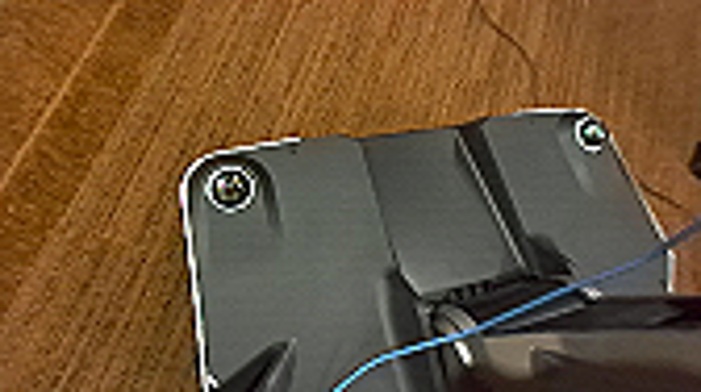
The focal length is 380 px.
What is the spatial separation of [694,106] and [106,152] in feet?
5.049

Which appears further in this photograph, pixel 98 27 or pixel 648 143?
pixel 648 143

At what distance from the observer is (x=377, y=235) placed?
17.95 inches

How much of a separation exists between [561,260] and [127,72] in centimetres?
81.2

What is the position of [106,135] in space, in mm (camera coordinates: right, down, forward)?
(-446, -111, 692)

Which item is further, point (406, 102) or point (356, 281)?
point (406, 102)

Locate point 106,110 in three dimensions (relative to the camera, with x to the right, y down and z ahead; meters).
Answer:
(-0.452, -0.160, 0.702)

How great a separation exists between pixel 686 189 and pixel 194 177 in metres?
1.258

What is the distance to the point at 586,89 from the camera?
3.369ft

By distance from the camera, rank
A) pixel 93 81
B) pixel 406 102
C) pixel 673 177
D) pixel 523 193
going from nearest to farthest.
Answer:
pixel 523 193 → pixel 93 81 → pixel 406 102 → pixel 673 177

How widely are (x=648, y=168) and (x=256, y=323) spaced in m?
1.117

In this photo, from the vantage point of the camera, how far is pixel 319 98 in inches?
32.12

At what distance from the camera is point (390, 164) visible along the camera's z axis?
52.7 centimetres

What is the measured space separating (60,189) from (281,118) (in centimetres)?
41.0

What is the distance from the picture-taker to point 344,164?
1.574 ft

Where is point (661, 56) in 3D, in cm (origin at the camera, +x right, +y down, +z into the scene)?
(93.4, -42.2, 113.6)

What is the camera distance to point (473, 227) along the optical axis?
0.519 metres

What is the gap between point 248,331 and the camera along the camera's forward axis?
0.407 metres

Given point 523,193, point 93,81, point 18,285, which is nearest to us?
point 523,193

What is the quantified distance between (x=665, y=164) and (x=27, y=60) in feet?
4.955

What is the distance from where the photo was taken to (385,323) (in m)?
0.425

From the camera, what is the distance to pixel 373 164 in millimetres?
524

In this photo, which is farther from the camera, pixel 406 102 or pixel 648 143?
pixel 648 143
